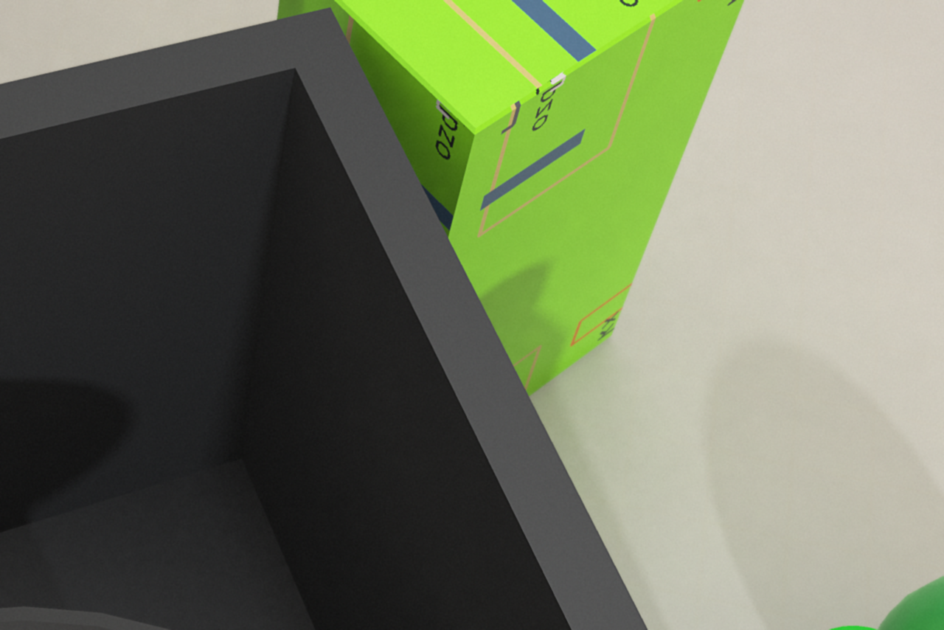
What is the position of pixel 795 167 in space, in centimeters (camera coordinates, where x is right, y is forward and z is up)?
(10.2, 66.5, 4.7)

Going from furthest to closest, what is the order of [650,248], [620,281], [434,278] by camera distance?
1. [650,248]
2. [620,281]
3. [434,278]

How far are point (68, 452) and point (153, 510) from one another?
3.9cm

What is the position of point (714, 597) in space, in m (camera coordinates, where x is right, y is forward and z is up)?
(0.066, 0.577, -0.077)

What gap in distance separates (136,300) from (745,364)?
0.209 m

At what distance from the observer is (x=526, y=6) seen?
458 mm

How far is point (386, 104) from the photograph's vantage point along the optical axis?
1.503 ft

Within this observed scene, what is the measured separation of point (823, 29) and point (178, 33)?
213mm

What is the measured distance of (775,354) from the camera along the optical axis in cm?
62.5

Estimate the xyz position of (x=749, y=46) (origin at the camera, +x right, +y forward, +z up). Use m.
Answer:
(0.091, 0.690, 0.088)

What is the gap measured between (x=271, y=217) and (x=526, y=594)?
0.417ft

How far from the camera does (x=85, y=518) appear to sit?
55.7cm

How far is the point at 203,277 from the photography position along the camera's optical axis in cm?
48.9

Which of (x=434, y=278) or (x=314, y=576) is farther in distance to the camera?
(x=314, y=576)

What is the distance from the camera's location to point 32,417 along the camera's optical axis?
0.509 meters

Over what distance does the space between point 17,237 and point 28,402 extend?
69 mm

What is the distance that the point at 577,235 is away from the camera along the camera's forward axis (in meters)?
0.531

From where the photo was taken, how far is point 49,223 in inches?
17.53

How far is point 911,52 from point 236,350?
28.7 centimetres

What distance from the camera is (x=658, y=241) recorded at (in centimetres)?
64.1

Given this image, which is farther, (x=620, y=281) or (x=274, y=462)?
(x=620, y=281)

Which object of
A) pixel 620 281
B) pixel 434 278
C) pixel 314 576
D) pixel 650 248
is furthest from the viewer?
pixel 650 248

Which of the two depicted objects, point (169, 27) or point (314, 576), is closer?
point (314, 576)
